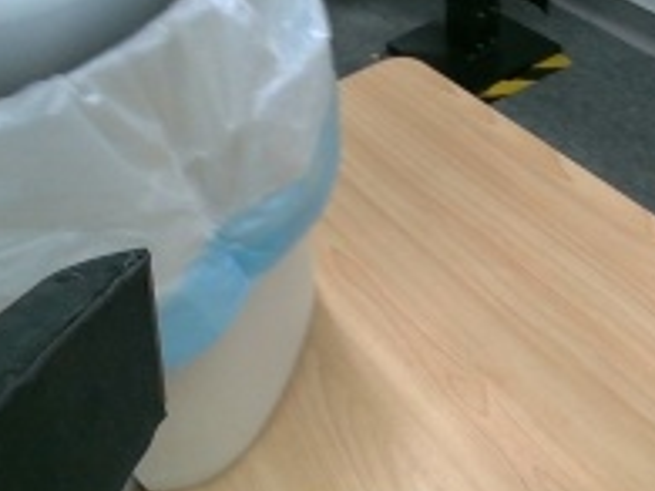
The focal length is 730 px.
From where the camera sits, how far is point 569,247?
0.458m

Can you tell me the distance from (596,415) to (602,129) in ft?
3.988

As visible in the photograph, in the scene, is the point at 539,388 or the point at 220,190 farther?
the point at 539,388

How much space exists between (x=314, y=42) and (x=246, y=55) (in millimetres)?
39

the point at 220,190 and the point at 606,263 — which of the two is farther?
the point at 606,263

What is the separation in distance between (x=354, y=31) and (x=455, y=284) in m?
1.437

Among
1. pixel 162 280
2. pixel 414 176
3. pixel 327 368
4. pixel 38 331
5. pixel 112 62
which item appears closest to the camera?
pixel 38 331

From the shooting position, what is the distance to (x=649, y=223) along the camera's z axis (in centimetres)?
46.2

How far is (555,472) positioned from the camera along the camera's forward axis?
1.172 ft

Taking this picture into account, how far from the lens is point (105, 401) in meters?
0.083

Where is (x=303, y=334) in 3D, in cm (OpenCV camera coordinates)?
(-1.2, 5.1, 42.7)

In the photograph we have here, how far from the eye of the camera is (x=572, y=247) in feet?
1.501

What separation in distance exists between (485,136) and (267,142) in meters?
0.323

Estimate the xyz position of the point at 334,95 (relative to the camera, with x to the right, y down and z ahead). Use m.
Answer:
(0.004, -0.061, 0.301)

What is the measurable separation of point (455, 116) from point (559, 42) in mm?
1286

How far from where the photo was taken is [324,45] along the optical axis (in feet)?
0.916

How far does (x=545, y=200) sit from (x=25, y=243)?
0.360 metres

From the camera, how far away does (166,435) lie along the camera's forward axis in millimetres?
338

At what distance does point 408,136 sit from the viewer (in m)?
0.561

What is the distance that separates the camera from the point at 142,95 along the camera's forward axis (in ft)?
0.728

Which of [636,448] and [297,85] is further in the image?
[636,448]

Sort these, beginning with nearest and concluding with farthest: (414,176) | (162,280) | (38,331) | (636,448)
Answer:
(38,331) < (162,280) < (636,448) < (414,176)

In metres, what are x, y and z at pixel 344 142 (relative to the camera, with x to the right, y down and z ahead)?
(0.015, -0.080, 0.571)
